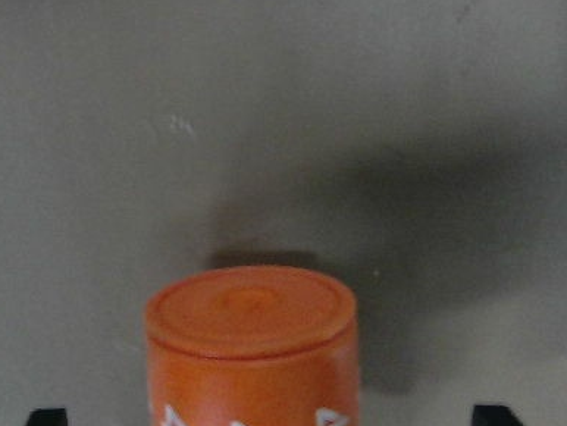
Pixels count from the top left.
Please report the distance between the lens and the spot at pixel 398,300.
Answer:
17.9 cm
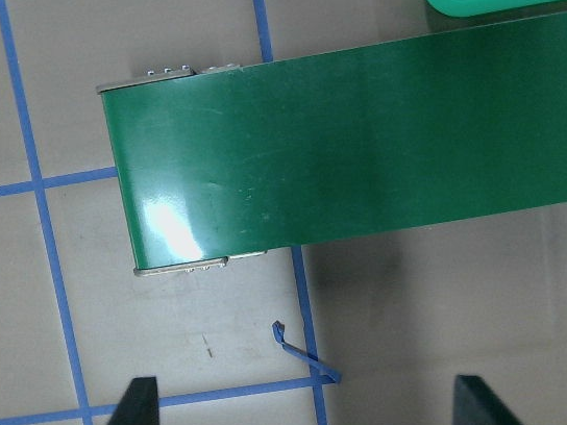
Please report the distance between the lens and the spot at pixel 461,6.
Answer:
41.6 cm
